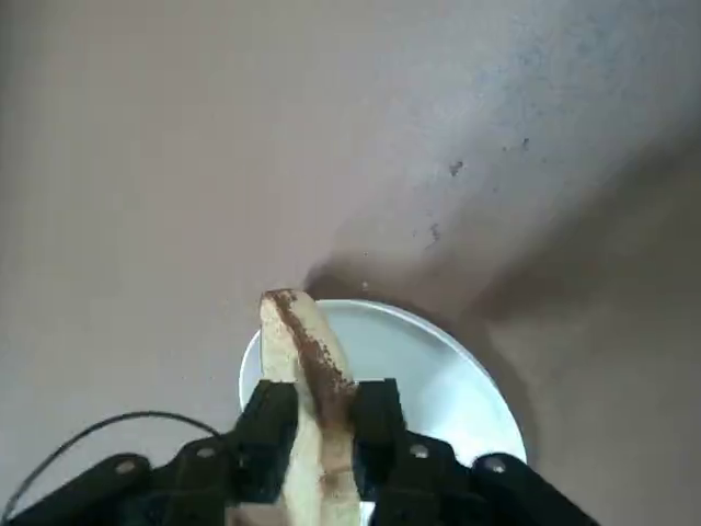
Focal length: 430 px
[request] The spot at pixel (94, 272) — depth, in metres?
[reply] 0.351 m.
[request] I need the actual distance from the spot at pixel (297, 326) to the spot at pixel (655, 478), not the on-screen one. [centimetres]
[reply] 19.5 cm.
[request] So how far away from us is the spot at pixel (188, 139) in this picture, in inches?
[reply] 10.3 in.
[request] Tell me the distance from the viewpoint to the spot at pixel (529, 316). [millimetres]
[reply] 208 mm.
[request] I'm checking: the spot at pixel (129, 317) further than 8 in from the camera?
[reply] Yes.
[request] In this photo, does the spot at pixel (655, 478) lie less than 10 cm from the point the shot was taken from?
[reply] No.
